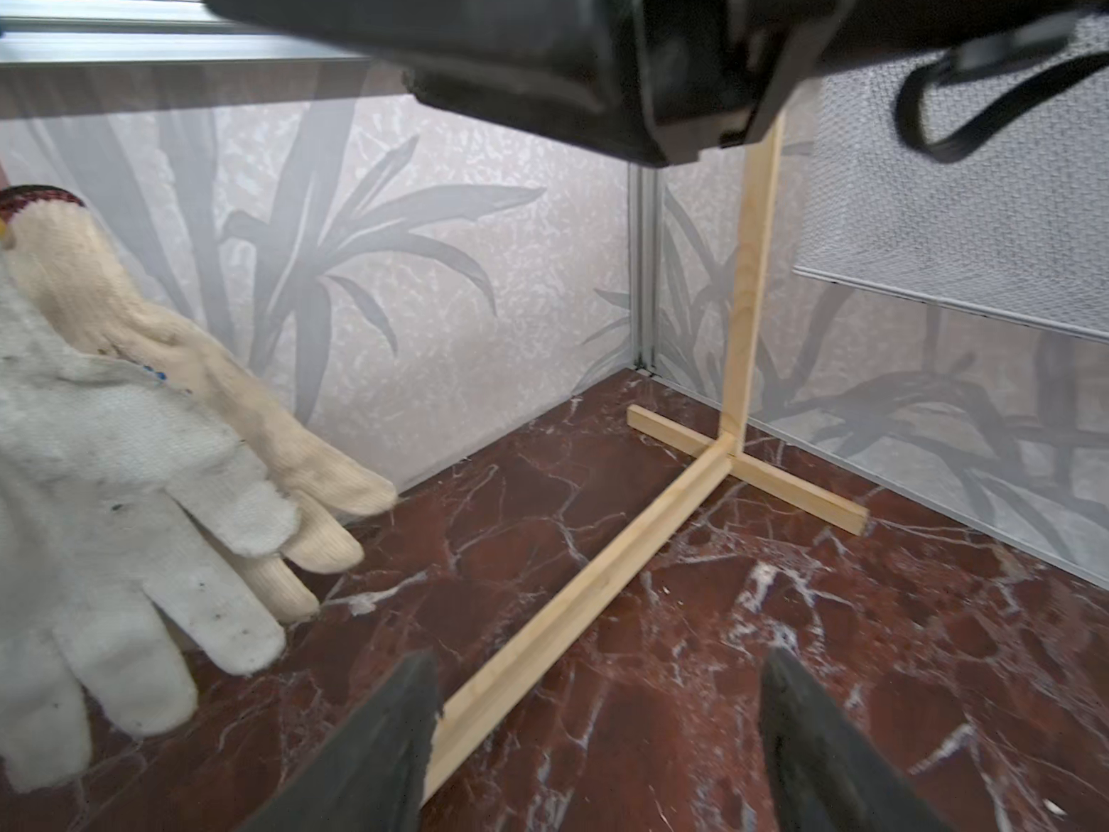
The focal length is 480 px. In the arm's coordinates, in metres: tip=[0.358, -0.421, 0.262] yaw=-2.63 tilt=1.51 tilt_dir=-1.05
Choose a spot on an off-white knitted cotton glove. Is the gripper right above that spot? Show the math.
Off-white knitted cotton glove: at (102, 300)
Spot straight below the gripper: below the image
Offset right in the image ~ -0.202 m
Offset up in the image ~ 0.132 m
Image right, in the arm's axes = (cos(yaw), sin(yaw)) = (cos(-2.63), sin(-2.63)) = (-0.872, -0.490)
Image up, in the arm's axes = (-sin(yaw), cos(yaw)) = (0.490, -0.872)
Move = offset right * image right + offset up * image up = -0.202 * (-0.872, -0.490) + 0.132 * (0.490, -0.872) = (0.241, -0.016) m
Goal = tip + move = (0.358, -0.421) + (0.241, -0.016) = (0.599, -0.437) m
Distance to move = sqrt(0.241**2 + (-0.016)**2) = 0.242 m
Lined up (within 0.02 m)? 0.242 >= 0.02, so no
